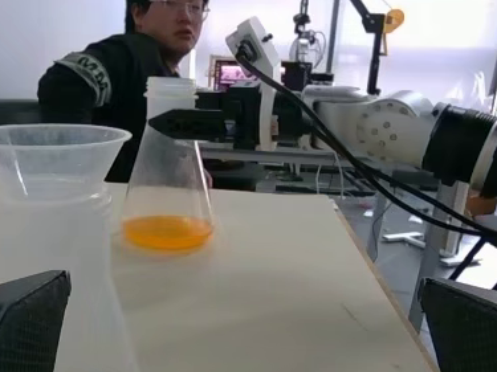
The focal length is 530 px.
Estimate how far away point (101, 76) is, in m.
0.91
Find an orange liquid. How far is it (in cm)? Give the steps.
Pixel: (159, 231)
Opposite edges: (123, 232), (211, 232)
Apparent size = 211 − 123 = 88 px
Physical size ≈ 7.8 cm
Distance = focal length × physical size / apparent size = 530 × 7.8 / 88 = 47.0 cm
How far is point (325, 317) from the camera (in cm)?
37.2
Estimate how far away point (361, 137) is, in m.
0.40
